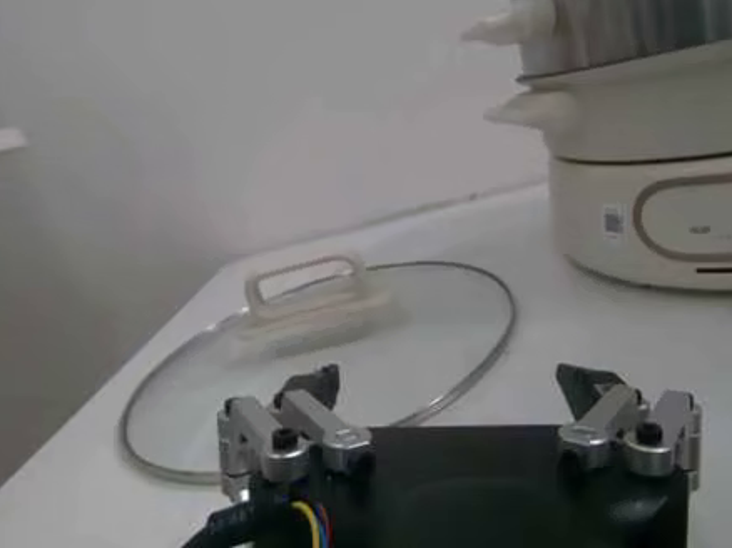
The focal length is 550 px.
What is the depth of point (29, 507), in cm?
30.7
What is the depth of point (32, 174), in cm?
73.1
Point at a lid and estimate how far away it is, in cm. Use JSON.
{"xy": [406, 323], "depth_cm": 41.5}
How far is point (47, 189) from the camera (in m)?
0.74
